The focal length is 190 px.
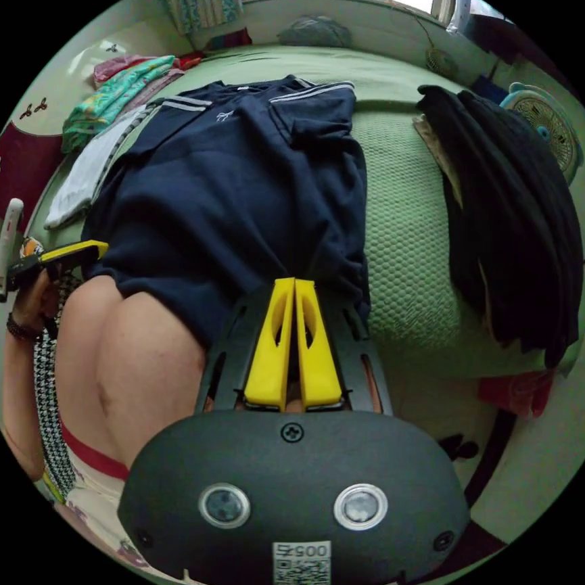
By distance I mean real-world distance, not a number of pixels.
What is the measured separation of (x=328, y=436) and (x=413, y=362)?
181 millimetres

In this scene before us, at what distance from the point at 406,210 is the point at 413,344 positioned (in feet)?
0.45

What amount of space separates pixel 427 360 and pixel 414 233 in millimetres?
136

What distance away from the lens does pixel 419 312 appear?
15.2 centimetres

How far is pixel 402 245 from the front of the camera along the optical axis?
0.16 metres

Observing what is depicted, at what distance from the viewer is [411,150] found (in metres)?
0.18

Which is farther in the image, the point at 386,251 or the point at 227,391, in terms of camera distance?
the point at 386,251

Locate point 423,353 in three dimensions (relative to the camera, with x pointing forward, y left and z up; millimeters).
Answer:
(163, -137, -64)

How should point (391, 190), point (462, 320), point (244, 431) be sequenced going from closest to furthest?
point (244, 431), point (462, 320), point (391, 190)

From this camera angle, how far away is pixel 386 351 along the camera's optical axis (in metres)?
0.17

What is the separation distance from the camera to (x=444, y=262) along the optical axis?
15.0cm

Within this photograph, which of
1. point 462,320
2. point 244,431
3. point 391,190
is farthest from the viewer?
point 391,190

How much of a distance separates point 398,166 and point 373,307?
7.15 inches

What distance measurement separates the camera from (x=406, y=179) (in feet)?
0.58

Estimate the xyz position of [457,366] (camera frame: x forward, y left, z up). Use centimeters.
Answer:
(16.3, -19.7, -9.1)

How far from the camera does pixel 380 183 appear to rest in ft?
0.58

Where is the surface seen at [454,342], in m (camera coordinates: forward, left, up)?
(0.149, -0.170, -0.054)

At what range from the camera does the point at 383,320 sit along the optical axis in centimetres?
15.8

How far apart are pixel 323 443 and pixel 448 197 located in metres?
0.26

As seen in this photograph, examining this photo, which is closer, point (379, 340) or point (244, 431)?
point (244, 431)

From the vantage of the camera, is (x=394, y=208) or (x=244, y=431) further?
(x=394, y=208)

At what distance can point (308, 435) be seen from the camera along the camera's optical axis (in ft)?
0.14

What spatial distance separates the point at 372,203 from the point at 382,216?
0.060 ft
